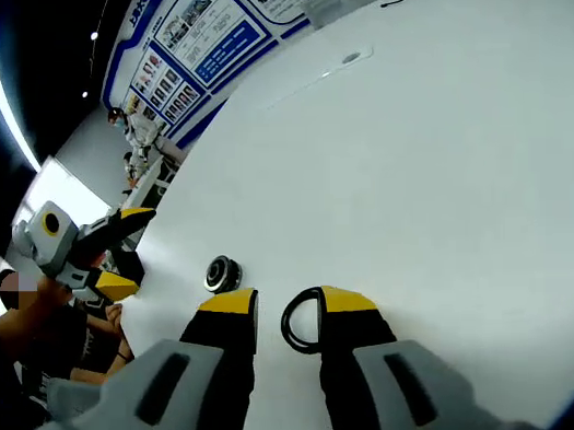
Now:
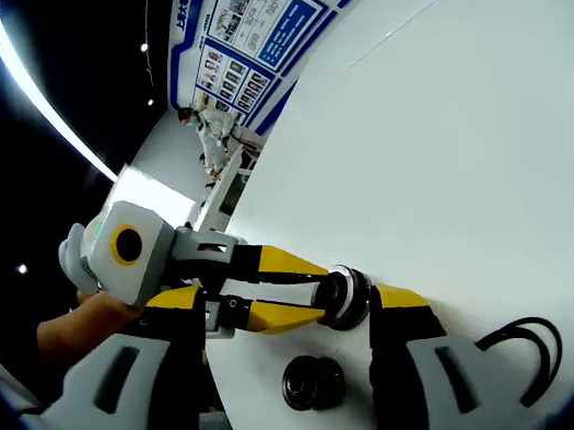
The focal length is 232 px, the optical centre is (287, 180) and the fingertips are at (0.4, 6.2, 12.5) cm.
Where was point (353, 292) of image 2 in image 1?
[228, 271]
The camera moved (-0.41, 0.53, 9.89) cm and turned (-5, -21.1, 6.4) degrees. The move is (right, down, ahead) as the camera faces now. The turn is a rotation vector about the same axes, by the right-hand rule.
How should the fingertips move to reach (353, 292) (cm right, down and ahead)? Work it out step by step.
Same point in image 1: (228, 271)
Lens distortion: large, but it has little effect on this depth
Corrected for the turn = (228, 271) rotated by (5, 21.1, -6.4) degrees = (324, 248)
Disparity in y = 248 - 292 = -44 px
Pixels from centre = 248 - 180 = 68 px
Depth = (focal length · move down - pixels from centre · move ahead) / disparity = (232 · 0.53 - 68 · 9.89) / (-44) = (122.96 - 672.52) / (-44) = -549.56 / (-44) = 12.5 cm
Right of the camera ≈ 4.0 cm
Down from the camera ≈ 6.8 cm
From the fingertips = (right, down, depth) - fingertips = (4.0, 6.8, 12.5) - (0.4, 6.2, 12.5) = (3.6, 0.6, 0.0) cm
Between the fingers? maybe
